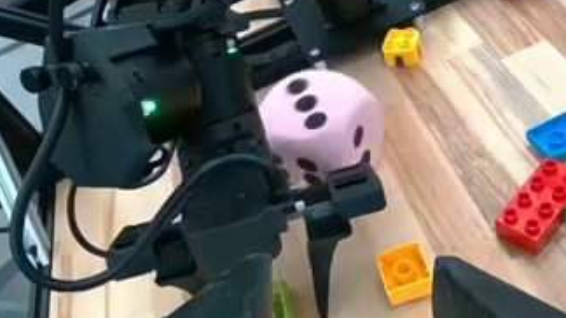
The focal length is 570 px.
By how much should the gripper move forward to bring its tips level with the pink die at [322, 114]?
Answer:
Approximately 0.32 m.
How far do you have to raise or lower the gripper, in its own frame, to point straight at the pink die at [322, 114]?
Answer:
Down: 0.05 m.
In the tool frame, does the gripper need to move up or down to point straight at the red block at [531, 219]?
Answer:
Down.
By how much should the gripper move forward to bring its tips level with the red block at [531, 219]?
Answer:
Approximately 0.25 m.
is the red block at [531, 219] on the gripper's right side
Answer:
Yes.
